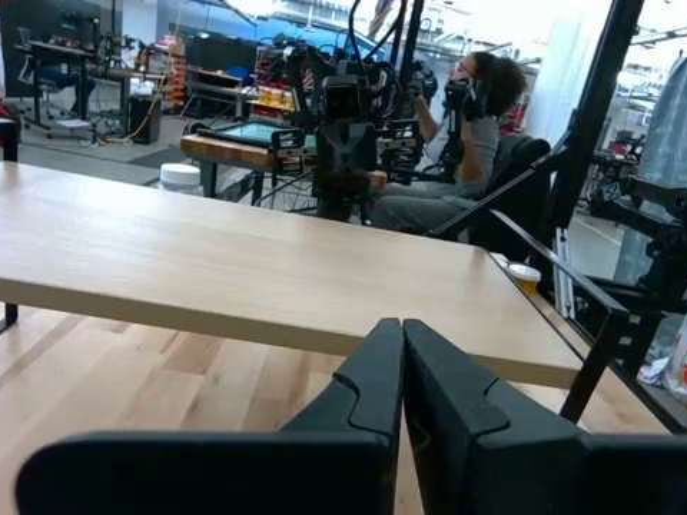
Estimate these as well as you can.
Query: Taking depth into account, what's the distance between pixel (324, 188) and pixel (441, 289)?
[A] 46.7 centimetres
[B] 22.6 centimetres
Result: A
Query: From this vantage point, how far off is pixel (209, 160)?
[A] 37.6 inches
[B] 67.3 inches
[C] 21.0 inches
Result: B
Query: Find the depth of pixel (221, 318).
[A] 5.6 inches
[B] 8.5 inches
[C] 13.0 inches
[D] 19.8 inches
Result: B
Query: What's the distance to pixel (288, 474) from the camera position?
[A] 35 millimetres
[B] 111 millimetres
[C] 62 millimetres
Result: A
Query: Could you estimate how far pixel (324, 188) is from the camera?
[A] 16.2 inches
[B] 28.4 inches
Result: B
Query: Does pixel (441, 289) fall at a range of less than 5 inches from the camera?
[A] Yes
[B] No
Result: B
